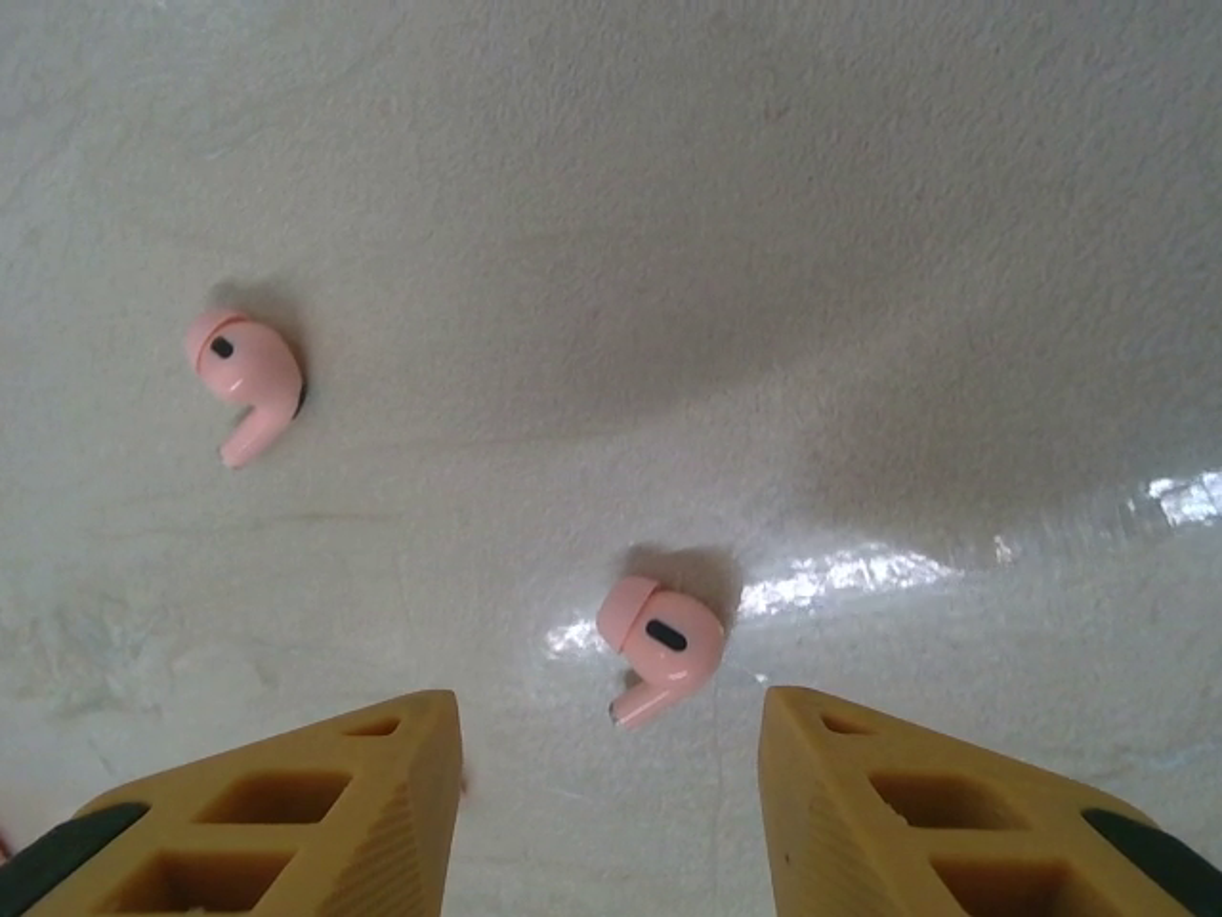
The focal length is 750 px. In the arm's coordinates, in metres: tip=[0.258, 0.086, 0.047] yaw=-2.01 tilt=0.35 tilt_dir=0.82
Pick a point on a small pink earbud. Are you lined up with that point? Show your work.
Small pink earbud: pixel (663, 631)
Spot straight below the gripper: (672, 606)
Offset right in the picture ~ -0.001 m
Offset up in the picture ~ -0.004 m
Picture right, in the arm's axes = (cos(yaw), sin(yaw)) = (cos(-2.01), sin(-2.01)) = (-0.425, -0.905)
Picture up, in the arm's axes = (-sin(yaw), cos(yaw)) = (0.905, -0.425)
Move = offset right * picture right + offset up * picture up = -0.001 * (-0.425, -0.905) + (-0.004) * (0.905, -0.425) = (-0.003, 0.003) m
New position = tip + move = (0.258, 0.086) + (-0.003, 0.003) = (0.255, 0.089) m
Length of the move = sqrt((-0.003)**2 + 0.003**2) = 0.004 m
Lined up (within 0.02 m)? 0.004 < 0.02, so yes
